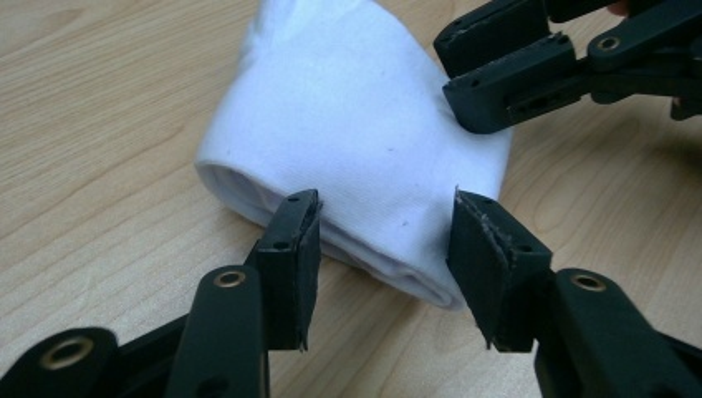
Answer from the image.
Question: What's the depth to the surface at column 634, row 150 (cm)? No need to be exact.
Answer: Maybe 18 centimeters.

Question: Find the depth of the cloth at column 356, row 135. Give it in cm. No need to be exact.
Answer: The depth is 11 centimeters.

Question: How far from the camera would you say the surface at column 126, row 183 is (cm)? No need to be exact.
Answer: The surface at column 126, row 183 sits about 13 centimeters away.

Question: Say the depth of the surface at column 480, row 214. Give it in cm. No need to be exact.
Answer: I'd estimate 8 centimeters.

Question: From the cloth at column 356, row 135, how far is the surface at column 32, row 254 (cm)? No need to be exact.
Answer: About 11 centimeters apart.

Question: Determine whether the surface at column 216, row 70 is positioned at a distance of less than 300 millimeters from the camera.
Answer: Yes

